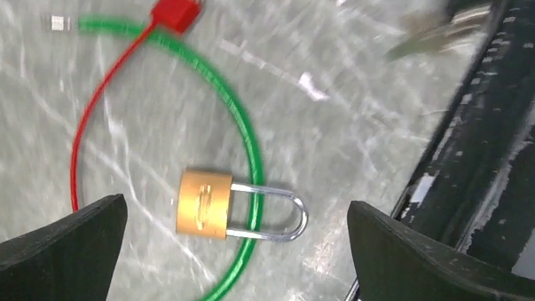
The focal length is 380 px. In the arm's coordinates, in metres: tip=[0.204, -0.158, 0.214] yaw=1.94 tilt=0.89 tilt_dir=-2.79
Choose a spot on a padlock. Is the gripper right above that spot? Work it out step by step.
Padlock: pixel (208, 187)
Going straight down, the gripper lands at: (241, 180)
Offset right in the image: about -0.028 m
Offset up in the image: about -0.006 m
Image right, in the arm's axes = (cos(yaw), sin(yaw)) = (cos(1.94), sin(1.94)) = (-0.361, 0.933)
Image up, in the arm's axes = (-sin(yaw), cos(yaw)) = (-0.933, -0.361)
Move = offset right * image right + offset up * image up = -0.028 * (-0.361, 0.933) + (-0.006) * (-0.933, -0.361) = (0.016, -0.024) m
Target = tip + move = (0.204, -0.158) + (0.016, -0.024) = (0.220, -0.182) m
Distance to move = sqrt(0.016^2 + (-0.024)^2) = 0.029 m
Lined up (within 0.02 m)? 0.029 >= 0.02, so no
